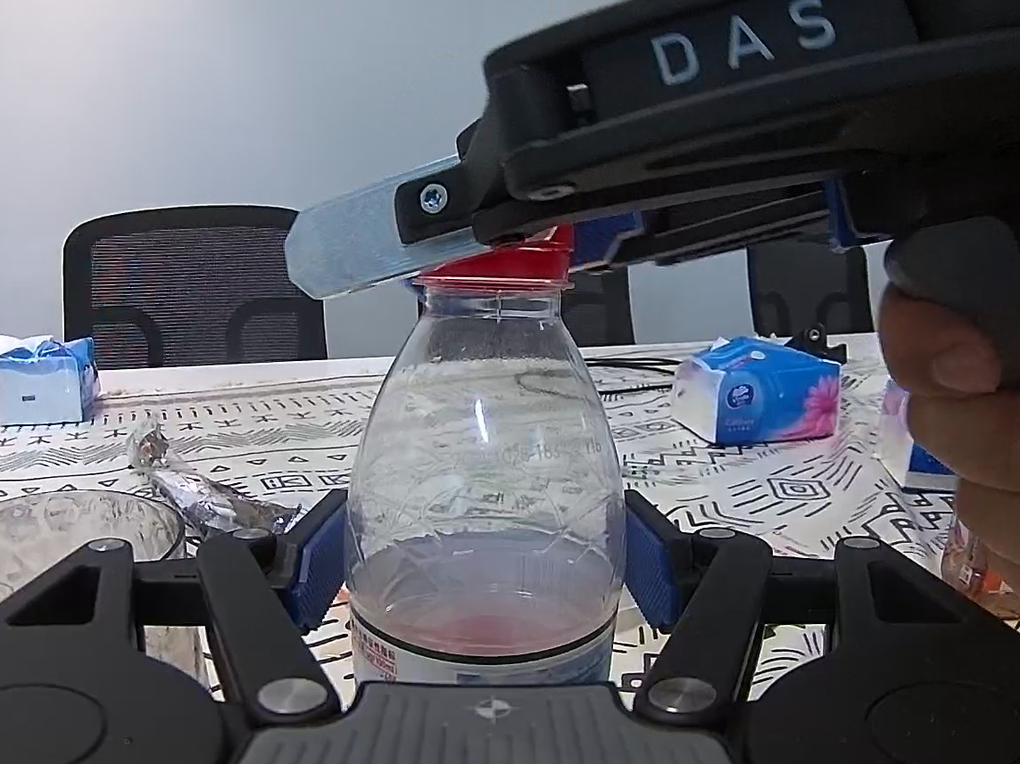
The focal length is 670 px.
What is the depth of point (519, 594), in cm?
11.4
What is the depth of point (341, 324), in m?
1.806
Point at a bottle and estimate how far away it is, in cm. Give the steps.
Location: (485, 483)
Edges: (358, 455), (616, 455)
Size in pixels = 616 − 358 = 258 px
Physical size ≈ 4.9 cm
Distance = focal length × physical size / size in pixels = 670 × 4.9 / 258 = 12.7 cm
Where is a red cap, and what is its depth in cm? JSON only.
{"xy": [535, 262], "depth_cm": 12.2}
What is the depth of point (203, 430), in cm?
58.7
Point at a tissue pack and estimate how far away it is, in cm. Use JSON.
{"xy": [749, 390], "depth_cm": 55.0}
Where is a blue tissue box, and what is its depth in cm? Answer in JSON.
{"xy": [45, 382], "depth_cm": 56.4}
